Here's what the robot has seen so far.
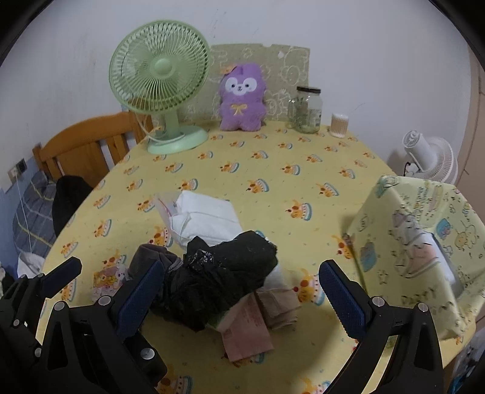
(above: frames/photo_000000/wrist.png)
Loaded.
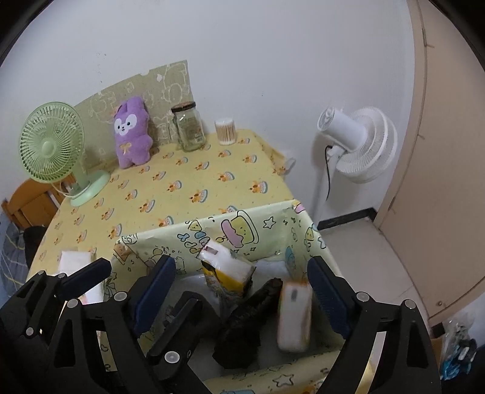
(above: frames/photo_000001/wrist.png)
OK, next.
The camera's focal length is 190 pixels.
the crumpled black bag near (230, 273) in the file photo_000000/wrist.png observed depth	4.8 in
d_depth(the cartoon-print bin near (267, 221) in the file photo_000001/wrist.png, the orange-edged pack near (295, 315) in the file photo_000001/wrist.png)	2.5 in
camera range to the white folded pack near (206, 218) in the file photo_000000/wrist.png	7.2 in
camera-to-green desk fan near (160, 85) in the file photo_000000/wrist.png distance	11.1 in
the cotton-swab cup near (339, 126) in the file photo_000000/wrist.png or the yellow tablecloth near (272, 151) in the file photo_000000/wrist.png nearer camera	the yellow tablecloth
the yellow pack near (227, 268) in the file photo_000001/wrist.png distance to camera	5.8 in
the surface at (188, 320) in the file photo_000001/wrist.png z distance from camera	3.5 in
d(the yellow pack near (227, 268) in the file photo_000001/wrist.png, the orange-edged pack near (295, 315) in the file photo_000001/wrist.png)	2.6 in
